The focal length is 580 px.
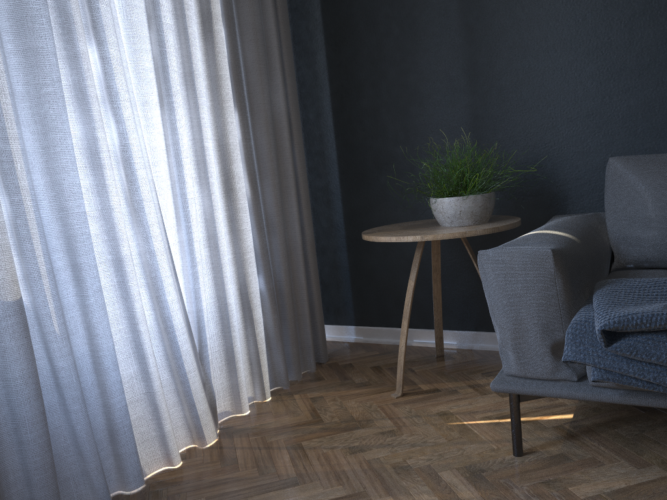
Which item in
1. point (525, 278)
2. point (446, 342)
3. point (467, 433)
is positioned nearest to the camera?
point (525, 278)

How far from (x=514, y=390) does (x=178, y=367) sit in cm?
101

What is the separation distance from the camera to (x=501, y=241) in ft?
8.09

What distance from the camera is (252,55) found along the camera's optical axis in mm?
2253

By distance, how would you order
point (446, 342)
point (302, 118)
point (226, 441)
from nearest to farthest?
point (226, 441) < point (446, 342) < point (302, 118)

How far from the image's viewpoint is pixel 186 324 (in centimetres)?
190

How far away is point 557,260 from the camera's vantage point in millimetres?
1521

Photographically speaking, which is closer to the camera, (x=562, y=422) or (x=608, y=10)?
(x=562, y=422)

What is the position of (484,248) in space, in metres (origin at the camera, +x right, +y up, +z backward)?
(0.66, 0.05, -2.51)

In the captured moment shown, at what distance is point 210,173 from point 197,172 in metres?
0.04

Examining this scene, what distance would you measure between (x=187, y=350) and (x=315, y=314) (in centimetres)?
84

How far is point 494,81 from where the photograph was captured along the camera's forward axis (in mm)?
2367

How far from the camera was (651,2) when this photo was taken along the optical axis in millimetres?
2050

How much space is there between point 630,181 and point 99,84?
65.6 inches

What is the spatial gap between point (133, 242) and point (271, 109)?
0.87 m

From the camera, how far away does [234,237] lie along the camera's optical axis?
7.07 ft

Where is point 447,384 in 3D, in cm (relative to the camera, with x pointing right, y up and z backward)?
(44, -48, -222)

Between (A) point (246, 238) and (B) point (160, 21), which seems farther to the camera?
(A) point (246, 238)

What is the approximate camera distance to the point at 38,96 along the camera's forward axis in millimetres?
1482

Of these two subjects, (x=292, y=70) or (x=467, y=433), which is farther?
(x=292, y=70)

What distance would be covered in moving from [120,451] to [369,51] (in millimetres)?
1941

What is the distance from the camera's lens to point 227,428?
2.03 m

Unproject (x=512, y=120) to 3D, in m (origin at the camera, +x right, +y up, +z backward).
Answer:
(0.73, 0.57, -2.36)
